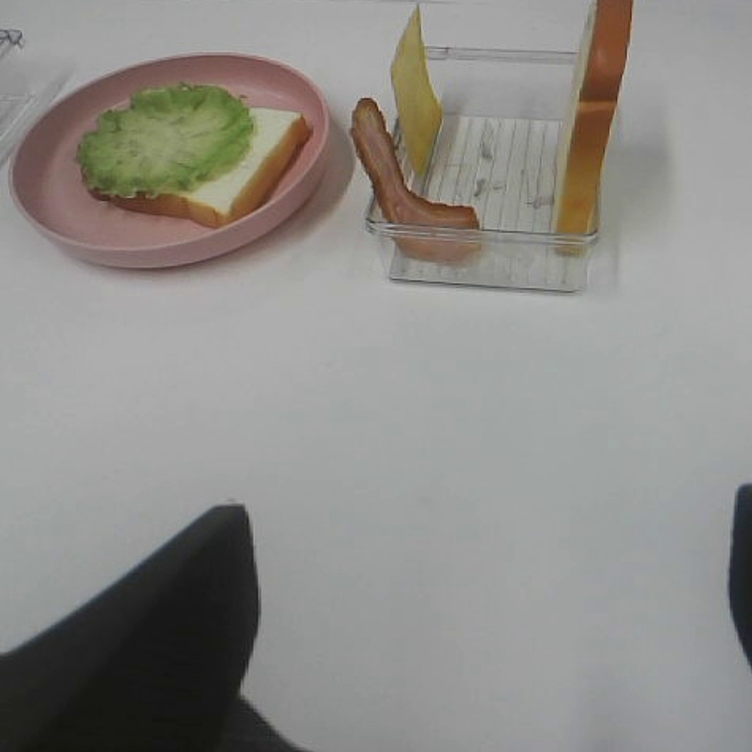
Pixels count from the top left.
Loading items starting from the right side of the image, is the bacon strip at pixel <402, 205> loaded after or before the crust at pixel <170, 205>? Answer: Before.
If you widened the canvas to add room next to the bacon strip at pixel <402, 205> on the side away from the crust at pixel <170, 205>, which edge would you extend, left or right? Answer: Right.
